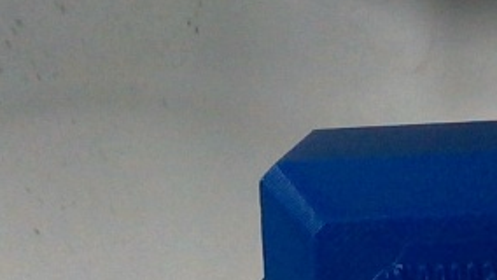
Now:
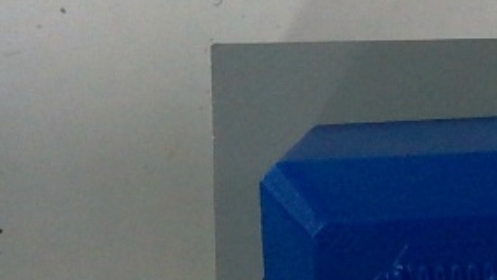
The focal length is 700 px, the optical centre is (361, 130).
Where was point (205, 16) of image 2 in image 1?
out of view
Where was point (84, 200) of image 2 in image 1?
out of view
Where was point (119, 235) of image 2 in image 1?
out of view
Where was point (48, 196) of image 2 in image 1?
out of view
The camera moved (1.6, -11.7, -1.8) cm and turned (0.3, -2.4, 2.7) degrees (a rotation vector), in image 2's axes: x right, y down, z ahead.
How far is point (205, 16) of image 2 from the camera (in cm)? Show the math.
Match in image 1: out of view, so can't triangulate
Depth by eye: about 22.8 cm
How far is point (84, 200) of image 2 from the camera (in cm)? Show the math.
Match in image 1: out of view, so can't triangulate
Depth by eye: about 22.7 cm
